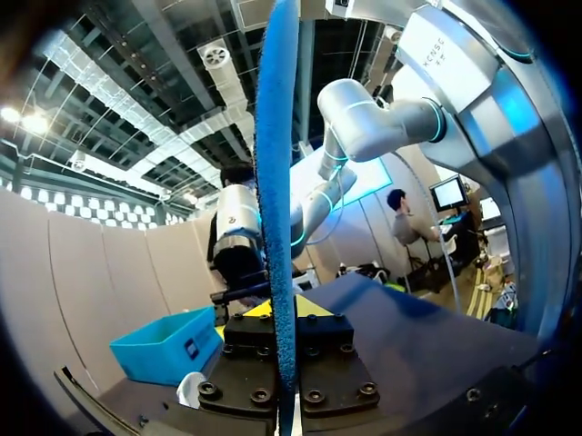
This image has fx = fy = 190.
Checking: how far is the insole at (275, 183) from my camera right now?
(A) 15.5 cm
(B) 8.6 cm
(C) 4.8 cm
C

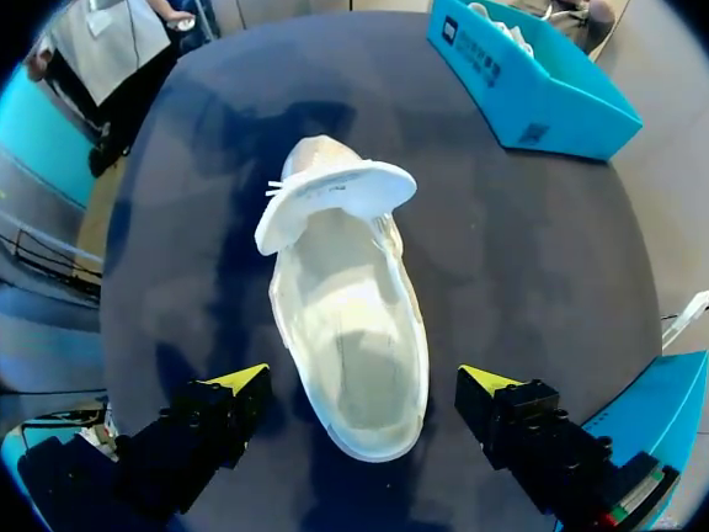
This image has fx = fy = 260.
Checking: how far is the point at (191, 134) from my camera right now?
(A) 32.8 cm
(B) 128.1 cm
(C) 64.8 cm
A

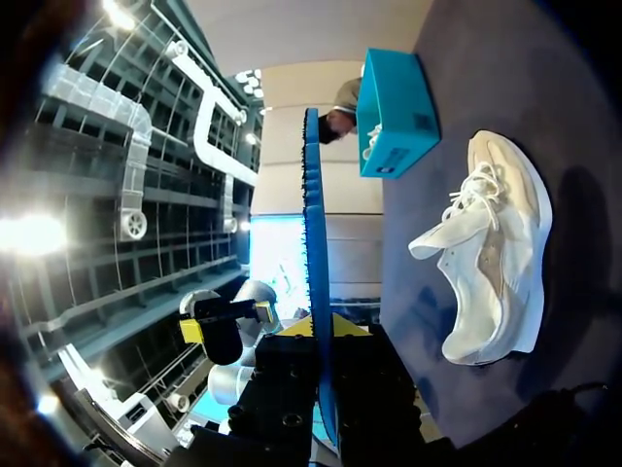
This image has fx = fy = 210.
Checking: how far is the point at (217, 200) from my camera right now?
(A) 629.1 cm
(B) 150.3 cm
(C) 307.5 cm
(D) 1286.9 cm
A

